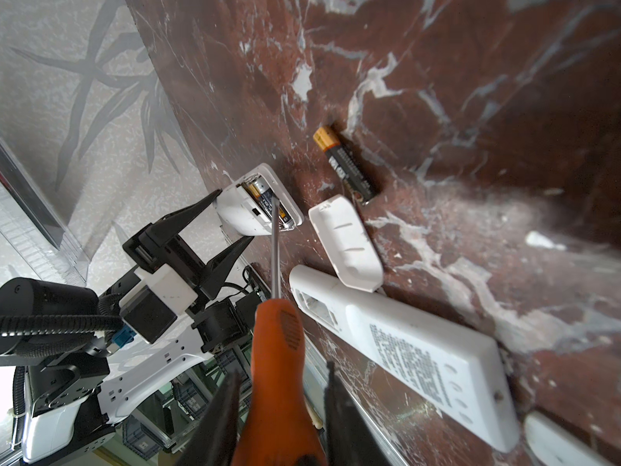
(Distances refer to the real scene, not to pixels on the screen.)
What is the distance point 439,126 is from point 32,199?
717 mm

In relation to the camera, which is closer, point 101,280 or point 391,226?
point 391,226

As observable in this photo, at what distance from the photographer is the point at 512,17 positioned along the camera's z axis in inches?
2.67

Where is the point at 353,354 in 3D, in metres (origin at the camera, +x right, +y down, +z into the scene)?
(0.041, 0.115, 0.270)

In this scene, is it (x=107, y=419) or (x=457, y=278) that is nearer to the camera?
(x=457, y=278)

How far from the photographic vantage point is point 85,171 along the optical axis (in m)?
0.550

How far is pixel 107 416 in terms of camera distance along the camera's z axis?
40.3 cm

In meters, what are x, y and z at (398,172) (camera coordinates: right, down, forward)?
(0.036, -0.024, 0.117)

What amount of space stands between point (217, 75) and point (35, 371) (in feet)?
1.097

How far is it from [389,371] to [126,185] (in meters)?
0.699

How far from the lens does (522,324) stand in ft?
0.336

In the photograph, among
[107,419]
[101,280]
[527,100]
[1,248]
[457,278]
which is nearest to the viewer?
[527,100]

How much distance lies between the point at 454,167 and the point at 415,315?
0.073 metres

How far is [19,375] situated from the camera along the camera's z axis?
0.845 feet

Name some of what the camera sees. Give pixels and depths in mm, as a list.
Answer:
- screwdriver [278,337]: 95 mm

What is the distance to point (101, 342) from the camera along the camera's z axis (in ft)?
0.806

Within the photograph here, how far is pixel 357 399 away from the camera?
1.102 feet

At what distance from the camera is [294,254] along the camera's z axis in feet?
0.947
